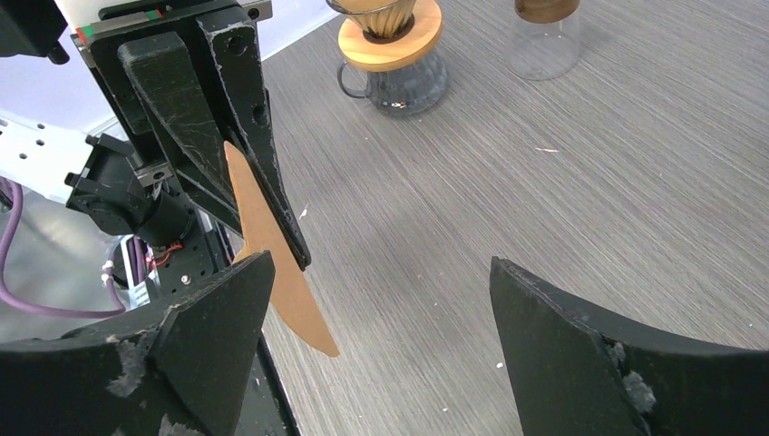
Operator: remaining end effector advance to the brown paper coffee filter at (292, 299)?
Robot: 12 millimetres
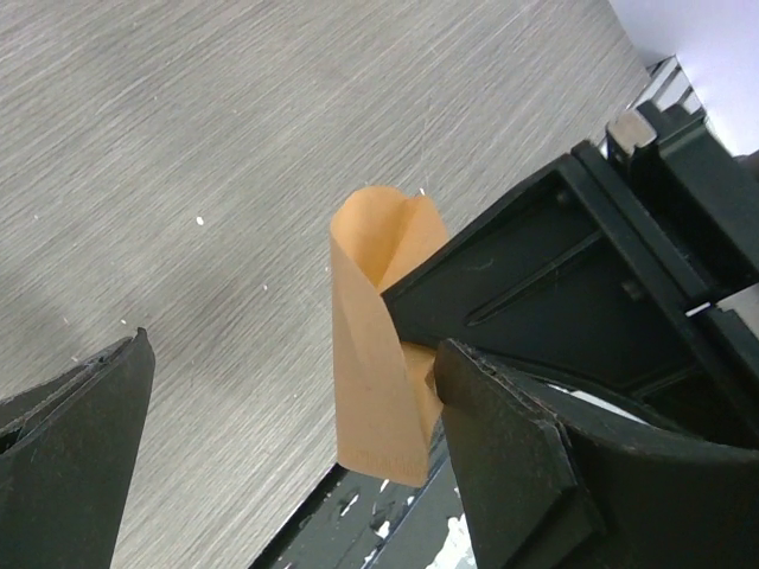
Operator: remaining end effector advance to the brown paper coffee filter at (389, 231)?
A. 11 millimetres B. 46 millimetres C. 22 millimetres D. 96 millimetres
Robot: B
